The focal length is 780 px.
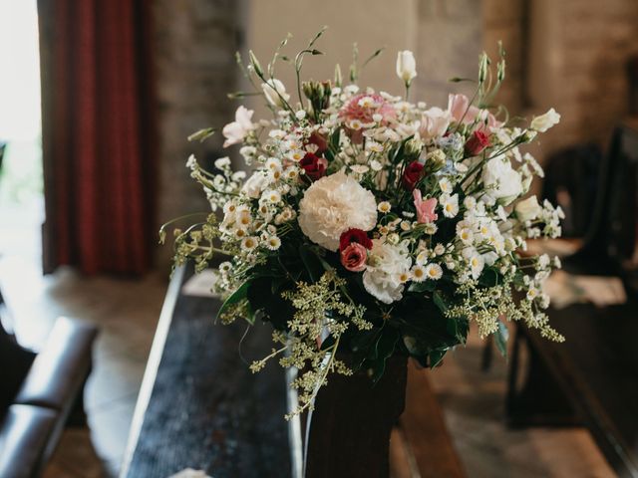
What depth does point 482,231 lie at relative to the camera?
3.70 ft

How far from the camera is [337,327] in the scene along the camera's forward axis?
1089mm

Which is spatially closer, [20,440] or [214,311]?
[20,440]

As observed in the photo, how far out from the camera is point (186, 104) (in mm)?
4562

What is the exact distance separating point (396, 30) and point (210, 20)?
1217 mm

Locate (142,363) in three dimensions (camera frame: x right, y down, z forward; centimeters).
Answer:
(-81, 57, 353)

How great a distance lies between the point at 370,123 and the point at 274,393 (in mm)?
1007

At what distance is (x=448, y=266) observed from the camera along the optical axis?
111 cm

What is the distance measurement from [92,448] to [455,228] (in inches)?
82.2

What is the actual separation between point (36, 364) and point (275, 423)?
900 mm

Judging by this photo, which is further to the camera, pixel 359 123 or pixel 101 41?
pixel 101 41

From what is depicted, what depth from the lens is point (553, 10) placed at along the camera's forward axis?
469cm

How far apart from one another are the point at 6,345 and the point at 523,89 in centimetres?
376

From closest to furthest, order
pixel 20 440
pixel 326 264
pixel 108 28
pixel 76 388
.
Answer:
pixel 326 264
pixel 20 440
pixel 76 388
pixel 108 28

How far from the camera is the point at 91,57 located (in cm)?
435

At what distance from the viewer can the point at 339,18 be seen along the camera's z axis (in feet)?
12.4

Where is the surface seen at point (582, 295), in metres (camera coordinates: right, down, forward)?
(0.99, 0.21, 2.92)

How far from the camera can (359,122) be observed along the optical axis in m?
1.21

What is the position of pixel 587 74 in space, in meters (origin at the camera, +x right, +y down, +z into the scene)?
(1.82, -1.12, 5.26)

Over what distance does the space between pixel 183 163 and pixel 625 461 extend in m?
3.32

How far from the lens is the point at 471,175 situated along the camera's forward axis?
125cm

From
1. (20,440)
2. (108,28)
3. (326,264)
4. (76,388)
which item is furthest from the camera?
(108,28)

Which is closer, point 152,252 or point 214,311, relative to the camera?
point 214,311
